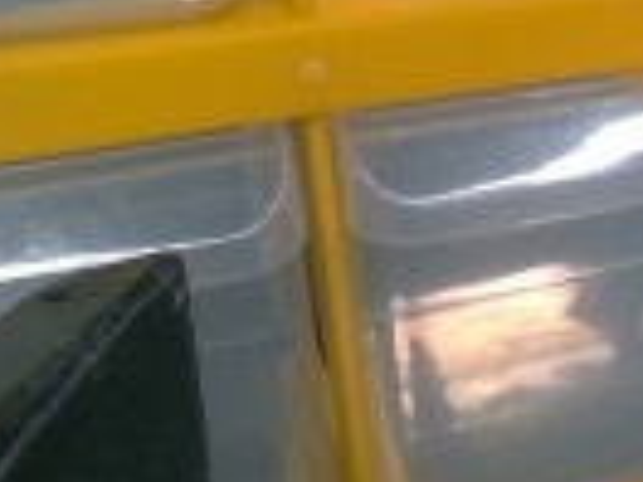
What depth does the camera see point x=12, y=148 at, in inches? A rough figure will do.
About 5in.
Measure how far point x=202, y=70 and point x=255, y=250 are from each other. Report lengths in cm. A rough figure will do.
About 2cm.
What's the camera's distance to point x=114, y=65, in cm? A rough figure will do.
About 12cm.
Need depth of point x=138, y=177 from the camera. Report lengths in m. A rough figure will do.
About 0.13m.
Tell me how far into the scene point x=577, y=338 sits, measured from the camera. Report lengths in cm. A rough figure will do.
About 16cm.
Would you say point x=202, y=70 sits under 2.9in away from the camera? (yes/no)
No.
